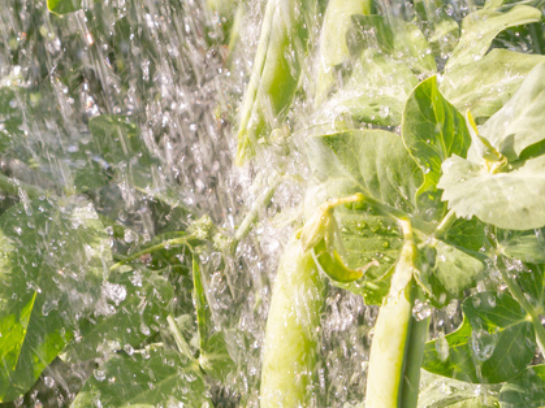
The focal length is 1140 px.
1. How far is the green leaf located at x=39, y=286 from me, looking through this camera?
That's 32.3 centimetres.
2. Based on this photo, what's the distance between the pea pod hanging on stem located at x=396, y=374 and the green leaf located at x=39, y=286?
Approximately 10.7 centimetres.
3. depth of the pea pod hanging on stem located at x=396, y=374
Close to 26.1 centimetres.
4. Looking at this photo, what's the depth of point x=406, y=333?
Its depth is about 25.9 centimetres.
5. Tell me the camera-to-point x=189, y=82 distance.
Its depth is about 44.1 centimetres.
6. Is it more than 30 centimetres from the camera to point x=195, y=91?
Yes
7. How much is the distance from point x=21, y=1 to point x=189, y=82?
It comes to 7.6 centimetres.
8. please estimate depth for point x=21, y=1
45.6 centimetres, roughly.
